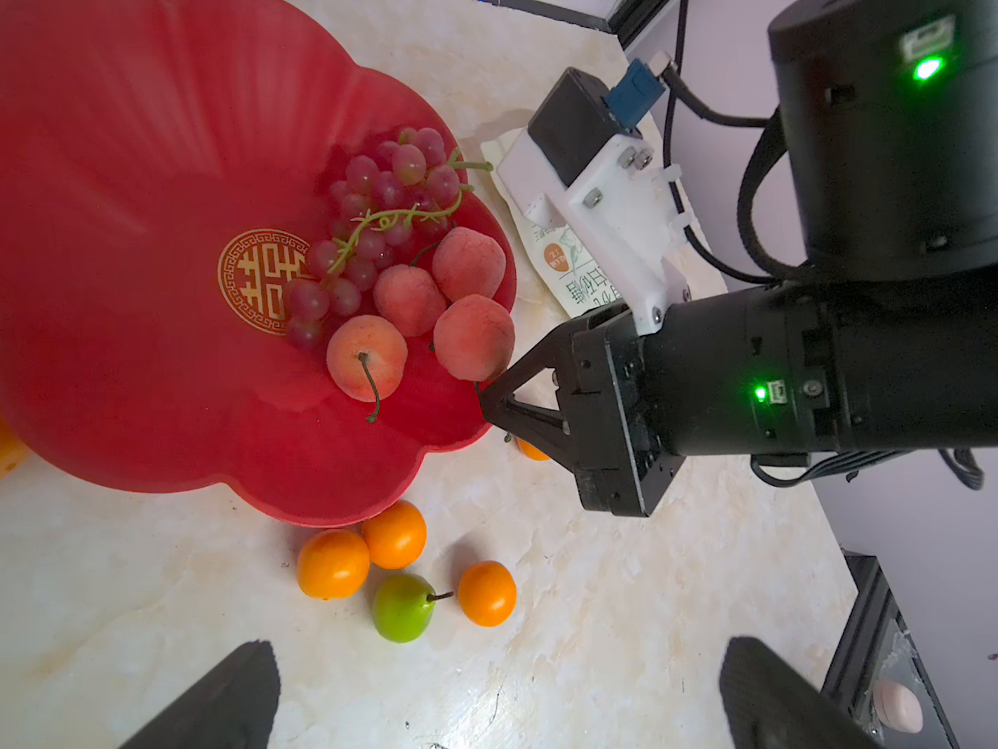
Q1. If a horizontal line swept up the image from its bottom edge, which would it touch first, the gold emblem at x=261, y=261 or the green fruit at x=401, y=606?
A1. the green fruit

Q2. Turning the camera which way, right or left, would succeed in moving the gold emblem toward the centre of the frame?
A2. left

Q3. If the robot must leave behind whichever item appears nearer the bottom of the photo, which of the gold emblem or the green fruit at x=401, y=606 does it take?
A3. the gold emblem

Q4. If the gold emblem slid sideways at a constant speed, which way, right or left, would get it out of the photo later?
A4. right

